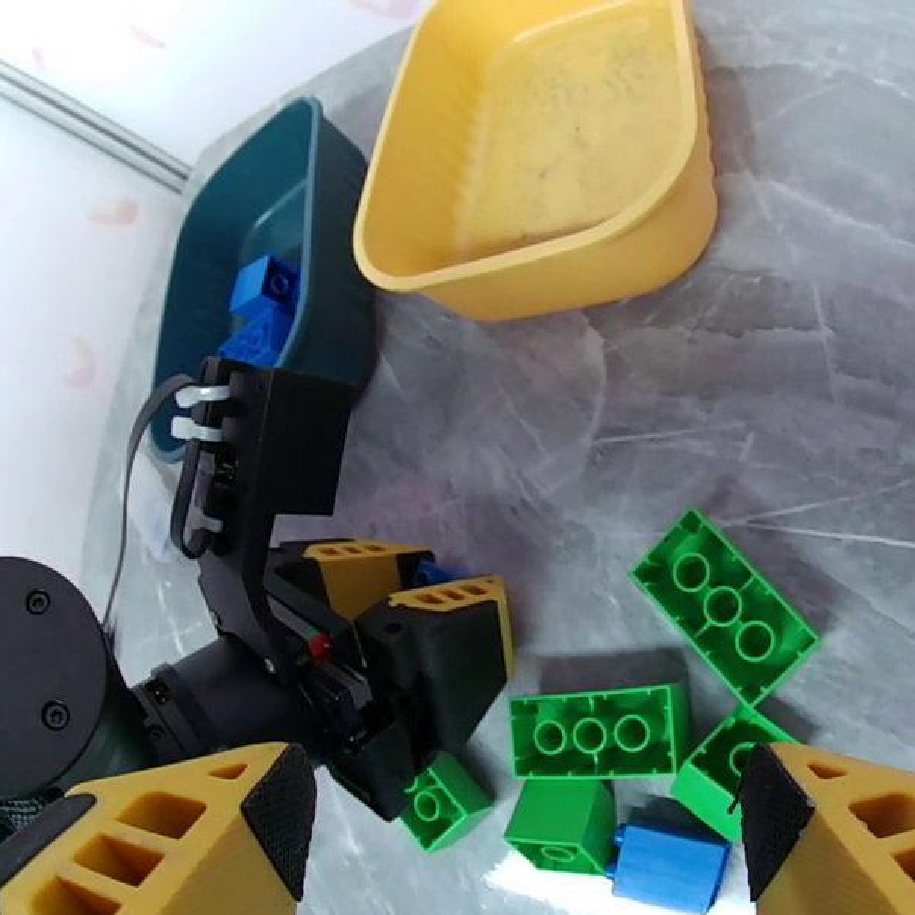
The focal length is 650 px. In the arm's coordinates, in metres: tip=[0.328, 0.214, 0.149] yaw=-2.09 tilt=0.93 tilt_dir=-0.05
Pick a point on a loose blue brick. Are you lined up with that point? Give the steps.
Loose blue brick: pixel (668, 865)
Spot straight below the gripper: (725, 712)
Error right in the picture ≈ -0.019 m
Error up in the picture ≈ -0.057 m
Picture right, in the arm's axes = (cos(yaw), sin(yaw)) = (cos(-2.09), sin(-2.09)) = (-0.496, -0.868)
Picture up, in the arm's axes = (-sin(yaw), cos(yaw)) = (0.868, -0.496)
Move = error right × picture right + error up × picture up = -0.019 × (-0.496, -0.868) + (-0.057) × (0.868, -0.496) = (-0.040, 0.045) m
Goal = tip + move = (0.328, 0.214) + (-0.040, 0.045) = (0.288, 0.259) m
Distance to move = √((-0.040)² + 0.045²) = 0.060 m
Lined up (within 0.02 m)? 0.060 ≥ 0.02, so no
